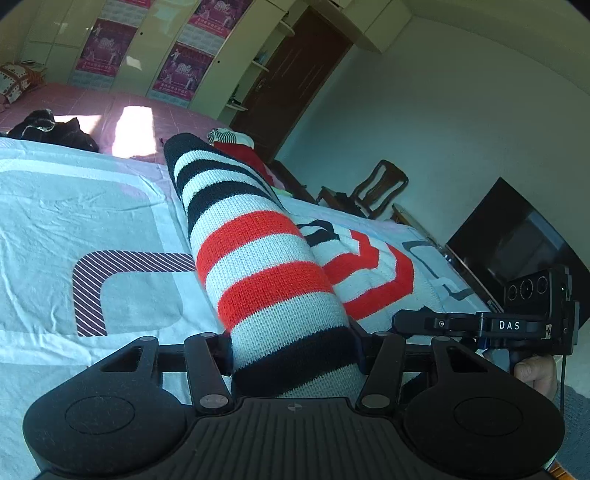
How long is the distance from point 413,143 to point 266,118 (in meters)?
1.811

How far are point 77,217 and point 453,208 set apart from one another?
2.557 m

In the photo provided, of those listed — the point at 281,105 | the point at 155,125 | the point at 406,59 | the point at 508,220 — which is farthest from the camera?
the point at 281,105

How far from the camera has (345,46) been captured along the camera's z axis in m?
2.777

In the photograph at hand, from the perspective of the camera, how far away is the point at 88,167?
0.270m

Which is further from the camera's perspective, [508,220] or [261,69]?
[261,69]

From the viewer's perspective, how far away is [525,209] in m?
1.447

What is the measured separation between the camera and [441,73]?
210.3cm

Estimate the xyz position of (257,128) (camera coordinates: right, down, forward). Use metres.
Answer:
(-0.463, -1.591, 3.185)

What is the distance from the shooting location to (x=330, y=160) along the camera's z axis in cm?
312.3

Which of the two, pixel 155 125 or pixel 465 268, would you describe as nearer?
pixel 155 125

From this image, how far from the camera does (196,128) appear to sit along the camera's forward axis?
1.496 meters

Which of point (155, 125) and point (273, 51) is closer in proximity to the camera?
point (155, 125)

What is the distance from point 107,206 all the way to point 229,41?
244.4cm

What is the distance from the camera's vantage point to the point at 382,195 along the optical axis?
2552mm

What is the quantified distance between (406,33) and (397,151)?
1.689m

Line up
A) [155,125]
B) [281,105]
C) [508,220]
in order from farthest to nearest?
1. [281,105]
2. [508,220]
3. [155,125]

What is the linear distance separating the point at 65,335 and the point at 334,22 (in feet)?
11.926

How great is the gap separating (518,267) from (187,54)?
3098 millimetres

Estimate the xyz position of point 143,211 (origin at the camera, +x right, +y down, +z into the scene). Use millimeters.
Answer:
(-174, -50, 281)

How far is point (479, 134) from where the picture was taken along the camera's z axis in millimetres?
1920

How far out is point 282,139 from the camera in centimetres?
352.7

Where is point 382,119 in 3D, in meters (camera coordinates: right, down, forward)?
(0.965, -1.475, 2.639)
